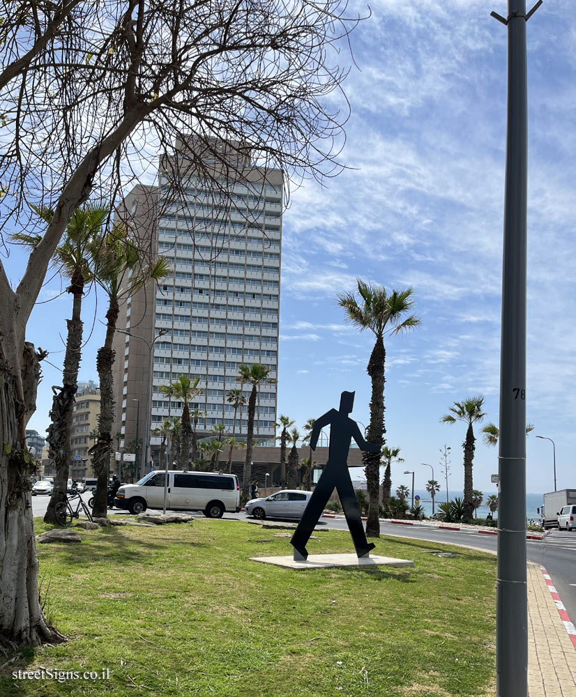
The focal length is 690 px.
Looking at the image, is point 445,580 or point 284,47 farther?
point 445,580

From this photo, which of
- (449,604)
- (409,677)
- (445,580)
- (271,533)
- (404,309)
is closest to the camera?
(409,677)

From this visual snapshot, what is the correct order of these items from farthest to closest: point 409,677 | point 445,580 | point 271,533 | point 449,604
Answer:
point 271,533, point 445,580, point 449,604, point 409,677

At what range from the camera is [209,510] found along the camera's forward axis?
1251 inches

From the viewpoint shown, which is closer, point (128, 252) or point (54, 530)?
point (128, 252)

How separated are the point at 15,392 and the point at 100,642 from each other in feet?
7.44

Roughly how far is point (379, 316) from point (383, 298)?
2.12ft

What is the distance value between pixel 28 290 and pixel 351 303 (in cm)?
2004

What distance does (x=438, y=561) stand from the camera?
1652 cm

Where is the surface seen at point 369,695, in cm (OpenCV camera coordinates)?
(63, 267, 526)

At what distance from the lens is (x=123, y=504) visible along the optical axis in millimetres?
30312

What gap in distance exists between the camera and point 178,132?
23.5 feet

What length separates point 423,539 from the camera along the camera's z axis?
24.6 metres

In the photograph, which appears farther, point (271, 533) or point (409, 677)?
point (271, 533)

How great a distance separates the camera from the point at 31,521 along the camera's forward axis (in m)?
5.70

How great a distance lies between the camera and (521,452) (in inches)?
208

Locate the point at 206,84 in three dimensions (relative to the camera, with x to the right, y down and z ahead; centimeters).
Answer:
(-79, -257, 667)

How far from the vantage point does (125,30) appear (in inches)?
239

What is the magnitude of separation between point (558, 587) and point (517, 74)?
11.6 meters

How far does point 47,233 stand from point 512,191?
4.04 m

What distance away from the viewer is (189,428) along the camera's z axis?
5259cm

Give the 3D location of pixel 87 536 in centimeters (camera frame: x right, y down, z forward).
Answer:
(-449, 421, 1535)

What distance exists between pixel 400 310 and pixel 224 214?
18582mm
